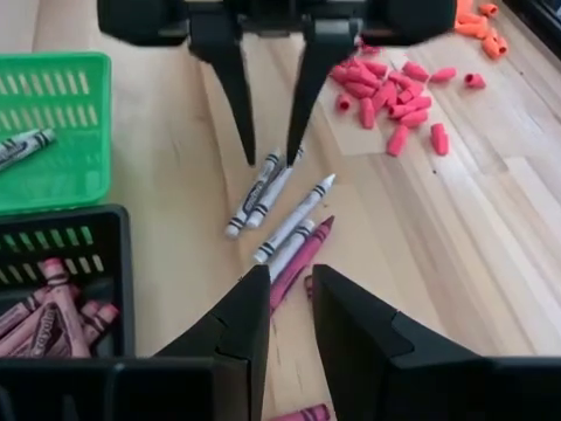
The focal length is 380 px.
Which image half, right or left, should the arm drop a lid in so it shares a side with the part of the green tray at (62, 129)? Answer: Left
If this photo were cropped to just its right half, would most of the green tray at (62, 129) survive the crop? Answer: No
